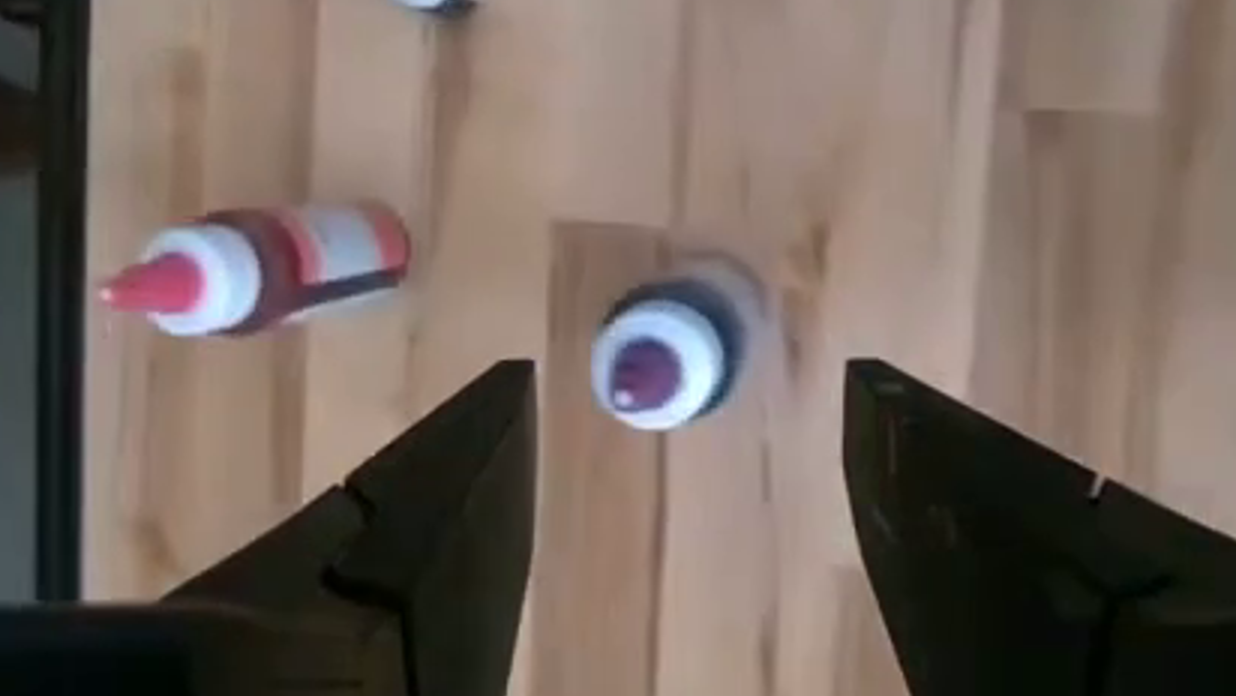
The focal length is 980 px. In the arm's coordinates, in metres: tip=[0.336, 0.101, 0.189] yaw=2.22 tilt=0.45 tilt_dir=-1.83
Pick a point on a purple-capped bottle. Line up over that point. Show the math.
Purple-capped bottle: pixel (667, 358)
Going straight down, the gripper lands at: (825, 289)
Gap right in the image ≈ -0.026 m
Gap up in the image ≈ -0.009 m
Image right, in the arm's axes = (cos(yaw), sin(yaw)) = (cos(2.22), sin(2.22)) = (-0.605, 0.797)
Image up, in the arm's axes = (-sin(yaw), cos(yaw)) = (-0.797, -0.605)
Move = gap right * image right + gap up * image up = -0.026 * (-0.605, 0.797) + (-0.009) * (-0.797, -0.605) = (0.023, -0.015) m
Target = tip + move = (0.336, 0.101) + (0.023, -0.015) = (0.359, 0.086) m
Distance to move = sqrt(0.023^2 + (-0.015)^2) = 0.027 m
Already lined up (within 0.02 m)? 0.027 >= 0.02, so no
